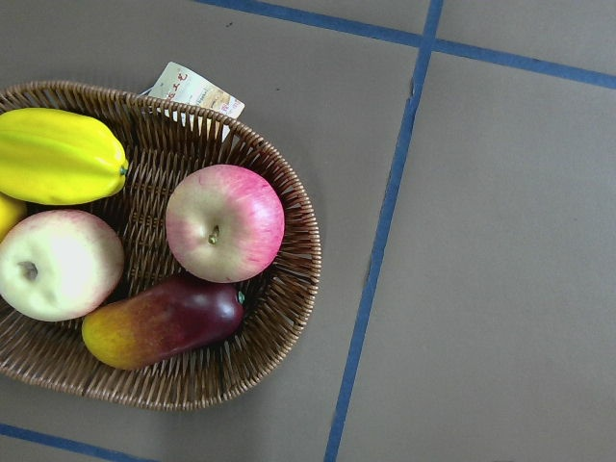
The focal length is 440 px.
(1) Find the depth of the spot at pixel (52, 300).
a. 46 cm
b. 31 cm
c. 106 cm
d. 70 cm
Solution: b
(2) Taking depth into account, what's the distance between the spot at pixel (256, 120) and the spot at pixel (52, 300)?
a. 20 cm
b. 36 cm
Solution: a
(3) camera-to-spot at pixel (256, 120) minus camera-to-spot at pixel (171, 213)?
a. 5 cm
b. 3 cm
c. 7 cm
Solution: c
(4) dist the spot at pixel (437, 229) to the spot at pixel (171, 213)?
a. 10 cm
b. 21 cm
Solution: b
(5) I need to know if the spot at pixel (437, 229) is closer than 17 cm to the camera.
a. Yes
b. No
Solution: b
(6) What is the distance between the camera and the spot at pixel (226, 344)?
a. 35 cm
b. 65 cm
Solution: a
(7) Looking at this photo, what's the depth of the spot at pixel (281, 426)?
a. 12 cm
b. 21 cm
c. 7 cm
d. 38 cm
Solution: d
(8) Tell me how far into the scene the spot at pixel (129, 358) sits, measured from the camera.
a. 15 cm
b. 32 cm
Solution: b
